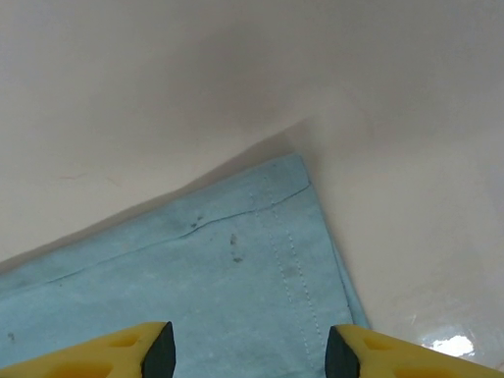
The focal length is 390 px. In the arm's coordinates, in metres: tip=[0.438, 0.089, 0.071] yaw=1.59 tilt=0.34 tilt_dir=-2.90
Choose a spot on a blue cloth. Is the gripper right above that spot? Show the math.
Blue cloth: at (234, 262)
Where the gripper would land: (260, 273)
Offset right in the picture ≈ -0.010 m
Offset up in the picture ≈ 0.004 m
Picture right, in the arm's axes = (cos(yaw), sin(yaw)) = (cos(1.59), sin(1.59)) = (-0.019, 1.000)
Picture up, in the arm's axes = (-sin(yaw), cos(yaw)) = (-1.000, -0.019)
Move = offset right × picture right + offset up × picture up = -0.010 × (-0.019, 1.000) + 0.004 × (-1.000, -0.019) = (-0.004, -0.010) m
Target = tip + move = (0.438, 0.089) + (-0.004, -0.010) = (0.434, 0.079) m
Length of the move = √((-0.004)² + (-0.010)²) = 0.011 m
Lined up (within 0.02 m)? 0.011 < 0.02, so yes
